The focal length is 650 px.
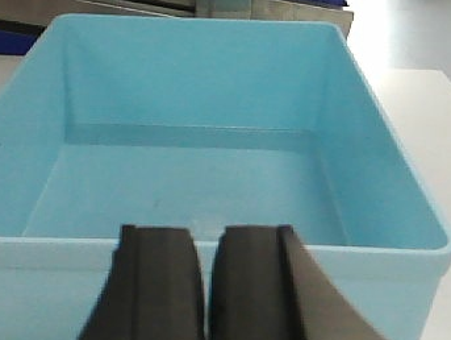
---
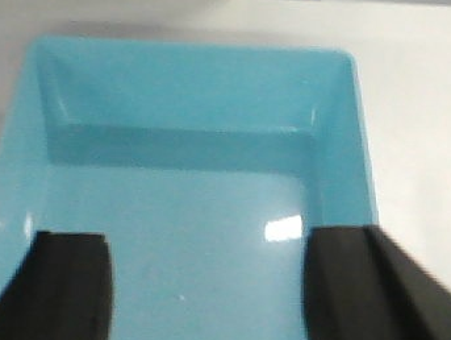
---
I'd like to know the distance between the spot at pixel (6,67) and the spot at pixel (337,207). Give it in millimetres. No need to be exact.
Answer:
around 301 mm
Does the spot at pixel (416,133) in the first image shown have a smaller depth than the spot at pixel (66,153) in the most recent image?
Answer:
no
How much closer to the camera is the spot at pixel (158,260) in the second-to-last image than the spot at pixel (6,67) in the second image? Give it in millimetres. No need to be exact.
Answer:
447 mm
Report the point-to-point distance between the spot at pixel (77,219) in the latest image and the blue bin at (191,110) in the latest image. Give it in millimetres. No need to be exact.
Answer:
around 116 mm
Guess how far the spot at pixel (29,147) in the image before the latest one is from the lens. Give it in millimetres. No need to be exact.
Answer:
around 455 mm
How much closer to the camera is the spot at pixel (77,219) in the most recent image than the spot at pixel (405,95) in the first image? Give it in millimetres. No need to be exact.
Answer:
198 mm
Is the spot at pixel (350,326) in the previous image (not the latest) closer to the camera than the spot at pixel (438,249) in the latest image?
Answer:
yes
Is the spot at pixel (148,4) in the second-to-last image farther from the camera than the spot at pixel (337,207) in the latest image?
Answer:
yes
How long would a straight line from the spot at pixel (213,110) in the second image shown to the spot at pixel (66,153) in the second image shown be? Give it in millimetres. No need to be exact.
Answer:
around 120 mm
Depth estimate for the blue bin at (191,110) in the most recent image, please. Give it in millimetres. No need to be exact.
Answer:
around 490 mm
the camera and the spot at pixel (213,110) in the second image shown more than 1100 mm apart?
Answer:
no
